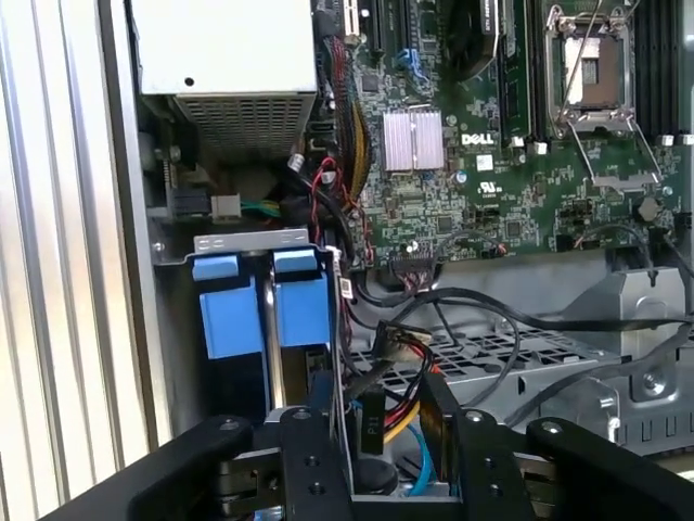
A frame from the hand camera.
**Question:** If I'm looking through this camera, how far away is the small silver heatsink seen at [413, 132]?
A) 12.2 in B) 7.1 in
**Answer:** A

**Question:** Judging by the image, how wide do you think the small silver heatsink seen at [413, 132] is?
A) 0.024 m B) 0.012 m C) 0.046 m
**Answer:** C

